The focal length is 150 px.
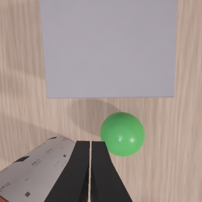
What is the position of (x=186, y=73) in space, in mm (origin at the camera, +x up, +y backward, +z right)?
(27, -153, 85)

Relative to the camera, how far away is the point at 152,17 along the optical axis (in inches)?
3.35

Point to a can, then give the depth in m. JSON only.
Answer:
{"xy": [26, 175], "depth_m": 0.116}

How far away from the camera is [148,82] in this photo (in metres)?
0.091

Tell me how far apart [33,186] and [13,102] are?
142 mm

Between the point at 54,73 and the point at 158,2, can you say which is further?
the point at 54,73

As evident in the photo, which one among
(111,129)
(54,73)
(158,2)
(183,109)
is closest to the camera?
(158,2)

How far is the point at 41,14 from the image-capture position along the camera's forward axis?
0.330ft

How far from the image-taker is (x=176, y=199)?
173 millimetres

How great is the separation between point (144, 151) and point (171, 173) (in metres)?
0.037

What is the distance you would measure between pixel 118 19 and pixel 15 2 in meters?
0.176

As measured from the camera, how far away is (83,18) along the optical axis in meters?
0.094

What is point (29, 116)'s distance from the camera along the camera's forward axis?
0.678 ft

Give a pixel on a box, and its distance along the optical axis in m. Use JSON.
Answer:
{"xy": [109, 48], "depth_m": 0.093}

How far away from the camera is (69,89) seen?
10.4 cm

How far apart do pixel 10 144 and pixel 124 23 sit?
23.7cm

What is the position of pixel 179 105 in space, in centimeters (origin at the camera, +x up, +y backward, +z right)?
(-0.5, -15.9, 8.0)

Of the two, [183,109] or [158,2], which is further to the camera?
[183,109]

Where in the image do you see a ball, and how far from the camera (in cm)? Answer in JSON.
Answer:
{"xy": [122, 134], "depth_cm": 13.2}

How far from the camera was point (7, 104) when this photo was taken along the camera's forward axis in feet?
0.703
